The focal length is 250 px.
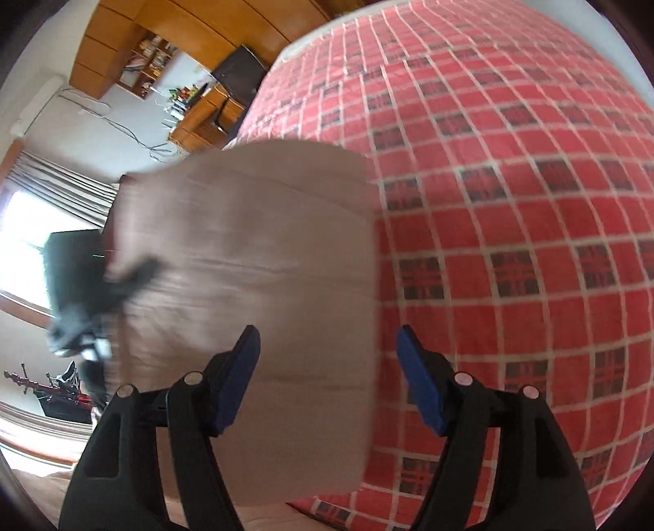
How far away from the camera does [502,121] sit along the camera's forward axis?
8.24 inches

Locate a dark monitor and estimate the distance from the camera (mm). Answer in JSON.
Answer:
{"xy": [241, 73], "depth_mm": 1563}

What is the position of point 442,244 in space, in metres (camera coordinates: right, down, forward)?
(0.110, -0.024, 0.228)

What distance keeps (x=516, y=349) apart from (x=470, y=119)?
0.870 ft

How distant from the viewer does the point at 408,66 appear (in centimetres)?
33.8

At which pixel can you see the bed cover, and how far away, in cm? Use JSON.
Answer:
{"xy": [510, 204], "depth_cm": 19.3}

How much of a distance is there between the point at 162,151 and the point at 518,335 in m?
3.468

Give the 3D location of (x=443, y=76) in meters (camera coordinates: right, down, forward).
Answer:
(0.180, -0.303, 0.280)

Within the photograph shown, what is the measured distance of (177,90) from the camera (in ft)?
7.144

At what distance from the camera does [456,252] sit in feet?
0.712

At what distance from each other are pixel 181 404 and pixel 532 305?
0.241 metres

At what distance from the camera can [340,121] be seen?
38.1 cm

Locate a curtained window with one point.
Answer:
[36,228]

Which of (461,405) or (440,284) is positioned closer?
(461,405)

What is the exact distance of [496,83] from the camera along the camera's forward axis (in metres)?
0.224

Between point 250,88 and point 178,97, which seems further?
point 178,97

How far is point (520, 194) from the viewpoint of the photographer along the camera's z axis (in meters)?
0.189

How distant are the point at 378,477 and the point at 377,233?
262mm

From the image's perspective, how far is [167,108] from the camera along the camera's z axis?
7.334 feet

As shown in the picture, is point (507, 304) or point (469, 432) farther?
point (507, 304)

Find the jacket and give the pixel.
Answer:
[266,266]
